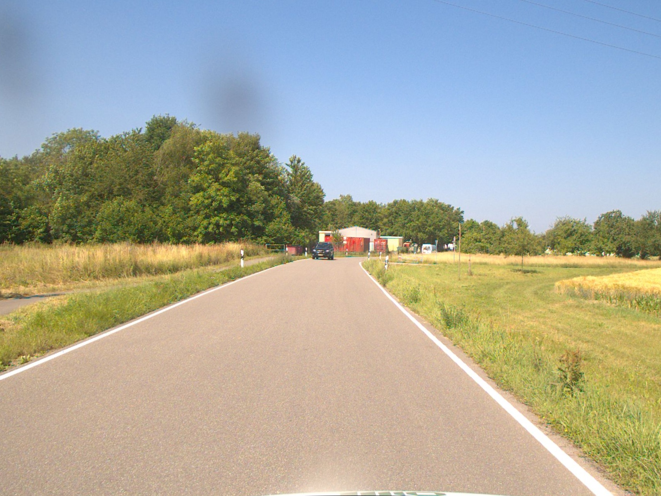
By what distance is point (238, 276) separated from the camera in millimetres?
30001

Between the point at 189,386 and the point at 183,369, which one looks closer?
the point at 189,386

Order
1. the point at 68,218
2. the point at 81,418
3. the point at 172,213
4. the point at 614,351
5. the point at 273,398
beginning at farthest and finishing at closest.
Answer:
1. the point at 172,213
2. the point at 68,218
3. the point at 614,351
4. the point at 273,398
5. the point at 81,418

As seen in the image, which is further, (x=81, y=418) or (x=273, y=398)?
(x=273, y=398)

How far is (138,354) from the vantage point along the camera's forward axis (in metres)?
9.40

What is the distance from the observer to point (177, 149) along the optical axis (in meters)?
79.1

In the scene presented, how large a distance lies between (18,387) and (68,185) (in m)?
72.9

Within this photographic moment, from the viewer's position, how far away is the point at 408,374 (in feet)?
26.2

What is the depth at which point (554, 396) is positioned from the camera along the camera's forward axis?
6.40 metres

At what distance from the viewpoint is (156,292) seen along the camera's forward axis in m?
17.2

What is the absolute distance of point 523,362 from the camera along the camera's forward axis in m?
8.21

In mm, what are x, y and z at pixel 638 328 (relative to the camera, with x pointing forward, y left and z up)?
(18892, -8871, -2219)

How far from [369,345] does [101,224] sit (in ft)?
215

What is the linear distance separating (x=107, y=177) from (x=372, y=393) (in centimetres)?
7251

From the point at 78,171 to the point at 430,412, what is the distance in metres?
74.9

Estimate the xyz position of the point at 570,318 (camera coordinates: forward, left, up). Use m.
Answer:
(21.72, -7.92, -2.21)

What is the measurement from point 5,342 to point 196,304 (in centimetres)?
652

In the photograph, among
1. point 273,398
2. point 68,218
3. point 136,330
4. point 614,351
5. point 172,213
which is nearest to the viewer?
point 273,398

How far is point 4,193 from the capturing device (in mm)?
78081

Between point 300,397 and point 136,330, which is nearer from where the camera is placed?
point 300,397

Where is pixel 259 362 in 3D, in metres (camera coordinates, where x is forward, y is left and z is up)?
(8.65, 0.92, -1.41)

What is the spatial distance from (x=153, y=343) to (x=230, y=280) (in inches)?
667

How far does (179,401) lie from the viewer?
21.5 ft
